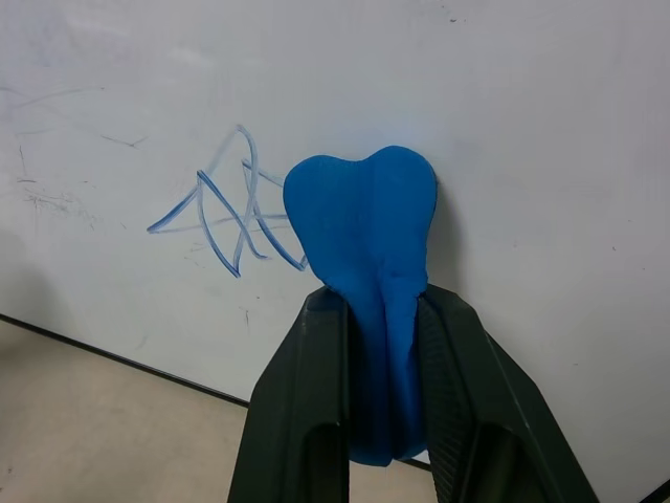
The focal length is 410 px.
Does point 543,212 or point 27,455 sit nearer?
point 543,212

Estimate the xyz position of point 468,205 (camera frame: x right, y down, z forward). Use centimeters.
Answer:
(3.5, -1.1, 10.4)

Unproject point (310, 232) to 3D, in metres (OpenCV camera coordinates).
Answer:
(-0.004, -0.004, 0.092)

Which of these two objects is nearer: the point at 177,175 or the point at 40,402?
the point at 177,175

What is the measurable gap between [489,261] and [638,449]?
0.288 ft

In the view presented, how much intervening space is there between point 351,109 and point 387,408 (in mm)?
69

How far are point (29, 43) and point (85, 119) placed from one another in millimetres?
23

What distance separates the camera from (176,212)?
13.4 cm

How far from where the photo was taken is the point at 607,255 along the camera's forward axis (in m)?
0.10

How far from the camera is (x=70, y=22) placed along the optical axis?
0.11 m

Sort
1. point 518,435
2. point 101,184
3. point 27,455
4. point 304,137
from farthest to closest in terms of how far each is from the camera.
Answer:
point 27,455, point 101,184, point 304,137, point 518,435

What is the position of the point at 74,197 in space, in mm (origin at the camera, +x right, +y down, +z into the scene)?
(-89, -19, 143)

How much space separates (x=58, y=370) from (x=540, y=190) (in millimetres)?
210

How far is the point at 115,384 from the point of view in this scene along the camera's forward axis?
0.19 m

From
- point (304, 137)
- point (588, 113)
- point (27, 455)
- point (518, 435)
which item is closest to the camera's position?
point (518, 435)

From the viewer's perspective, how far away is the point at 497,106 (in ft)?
0.29

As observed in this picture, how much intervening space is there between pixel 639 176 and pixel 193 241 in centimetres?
12.5

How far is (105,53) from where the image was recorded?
10.9 centimetres

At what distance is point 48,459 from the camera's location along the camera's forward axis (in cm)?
16.5

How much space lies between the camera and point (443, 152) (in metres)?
0.10

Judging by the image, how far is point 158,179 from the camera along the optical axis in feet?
0.42

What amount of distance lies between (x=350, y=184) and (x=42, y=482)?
0.17m

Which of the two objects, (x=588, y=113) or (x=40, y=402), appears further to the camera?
(x=40, y=402)
